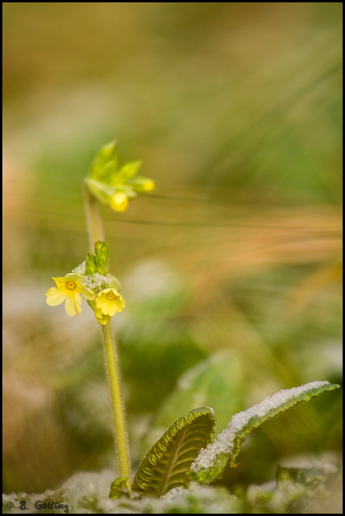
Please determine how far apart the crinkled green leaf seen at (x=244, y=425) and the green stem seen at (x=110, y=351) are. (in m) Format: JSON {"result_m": 0.044}
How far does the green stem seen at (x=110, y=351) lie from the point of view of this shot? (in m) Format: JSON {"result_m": 0.203}
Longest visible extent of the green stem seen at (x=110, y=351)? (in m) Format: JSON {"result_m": 0.089}
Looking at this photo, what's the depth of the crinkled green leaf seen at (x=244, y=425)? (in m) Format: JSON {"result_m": 0.189}
